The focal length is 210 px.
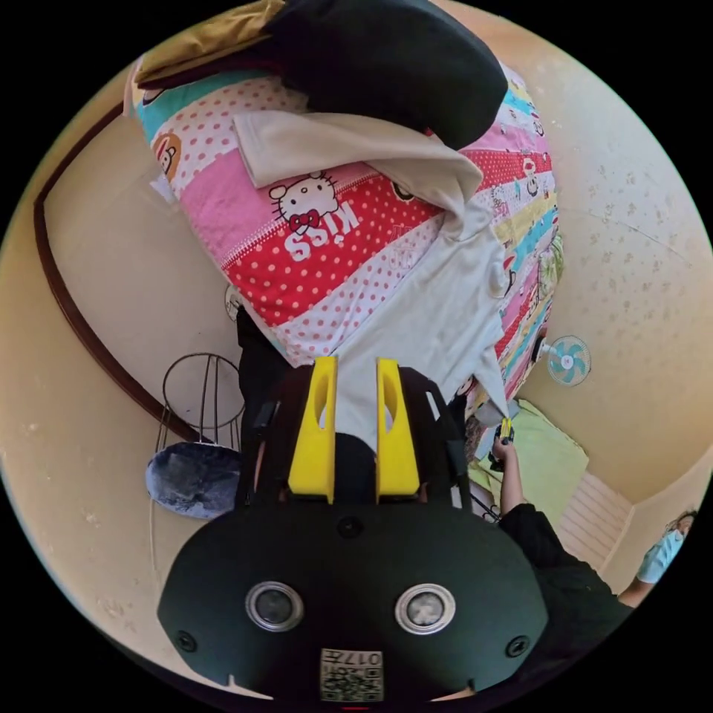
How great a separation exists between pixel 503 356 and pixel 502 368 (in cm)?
9.6

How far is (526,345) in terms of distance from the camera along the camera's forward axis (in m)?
1.040

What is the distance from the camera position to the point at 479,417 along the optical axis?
899mm

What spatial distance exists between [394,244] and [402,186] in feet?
0.339

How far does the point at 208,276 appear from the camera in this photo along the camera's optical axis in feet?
2.011

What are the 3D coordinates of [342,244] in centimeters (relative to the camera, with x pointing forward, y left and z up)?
(25.2, 2.5, 15.5)

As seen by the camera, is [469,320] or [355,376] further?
[469,320]

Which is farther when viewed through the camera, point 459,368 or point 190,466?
point 459,368

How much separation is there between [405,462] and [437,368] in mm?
476

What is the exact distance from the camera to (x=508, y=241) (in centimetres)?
48.9

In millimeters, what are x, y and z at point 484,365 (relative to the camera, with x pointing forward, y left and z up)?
(622, -407, -11)

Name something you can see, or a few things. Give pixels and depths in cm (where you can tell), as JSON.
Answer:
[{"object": "patchwork bedspread", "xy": [327, 258], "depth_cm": 25.0}, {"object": "white shirt", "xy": [438, 313], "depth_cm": 42.1}, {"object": "black garment", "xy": [388, 58]}]

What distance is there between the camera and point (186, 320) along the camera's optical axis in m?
0.634

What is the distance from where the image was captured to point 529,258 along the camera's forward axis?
648mm

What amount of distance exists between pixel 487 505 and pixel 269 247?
2.585 meters

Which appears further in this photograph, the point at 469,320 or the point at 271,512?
the point at 469,320

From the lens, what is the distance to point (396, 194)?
0.874 ft

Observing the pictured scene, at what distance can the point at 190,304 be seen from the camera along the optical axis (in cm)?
61.7
